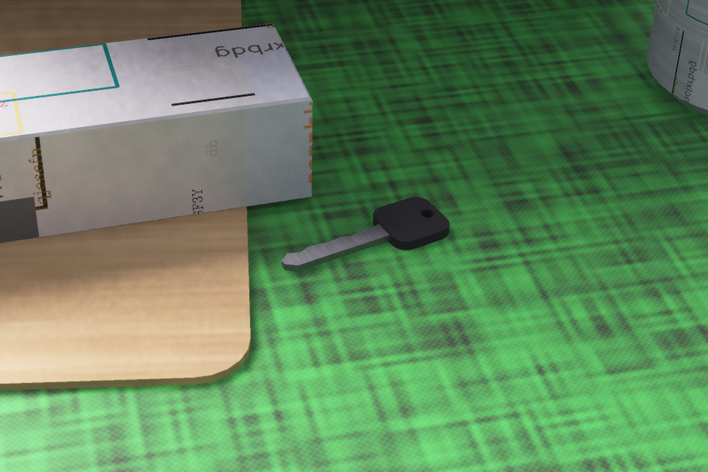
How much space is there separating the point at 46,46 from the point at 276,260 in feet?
0.47

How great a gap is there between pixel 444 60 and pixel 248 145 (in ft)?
0.38

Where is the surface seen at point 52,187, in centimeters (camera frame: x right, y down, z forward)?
(-8.5, -1.4, 41.6)

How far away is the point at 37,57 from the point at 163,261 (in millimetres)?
75

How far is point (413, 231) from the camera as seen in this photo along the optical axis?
0.43m

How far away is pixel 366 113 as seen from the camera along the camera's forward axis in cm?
48.9

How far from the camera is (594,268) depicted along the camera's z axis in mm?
425

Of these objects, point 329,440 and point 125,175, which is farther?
point 125,175

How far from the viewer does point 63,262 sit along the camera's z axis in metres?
0.42

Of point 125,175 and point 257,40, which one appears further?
point 257,40

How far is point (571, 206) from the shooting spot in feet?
1.47

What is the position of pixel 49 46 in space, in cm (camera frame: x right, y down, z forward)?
(-10.7, -6.7, 51.5)

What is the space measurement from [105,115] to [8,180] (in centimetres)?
3.3

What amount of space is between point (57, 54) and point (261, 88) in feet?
0.21

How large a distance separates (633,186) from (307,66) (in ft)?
0.41

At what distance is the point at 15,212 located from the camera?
418 millimetres

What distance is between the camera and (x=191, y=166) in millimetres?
426

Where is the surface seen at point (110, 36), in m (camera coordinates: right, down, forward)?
(-0.086, -0.071, 0.521)

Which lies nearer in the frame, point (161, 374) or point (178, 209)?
point (161, 374)

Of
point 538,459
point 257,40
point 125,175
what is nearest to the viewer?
point 538,459

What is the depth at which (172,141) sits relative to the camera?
419 millimetres

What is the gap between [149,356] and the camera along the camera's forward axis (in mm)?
386

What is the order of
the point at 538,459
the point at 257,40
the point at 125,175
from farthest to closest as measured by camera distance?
the point at 257,40 → the point at 125,175 → the point at 538,459
